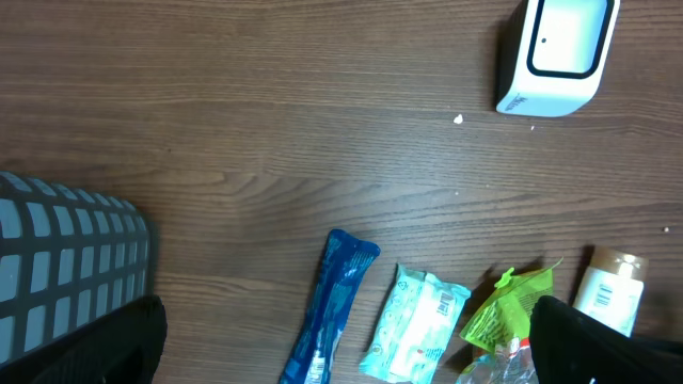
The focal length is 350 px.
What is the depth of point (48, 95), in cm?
42.8
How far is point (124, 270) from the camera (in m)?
0.320
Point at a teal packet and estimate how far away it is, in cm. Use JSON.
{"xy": [425, 302], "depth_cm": 37.3}
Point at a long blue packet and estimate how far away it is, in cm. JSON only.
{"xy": [352, 254], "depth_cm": 37.7}
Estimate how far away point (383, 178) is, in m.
0.414
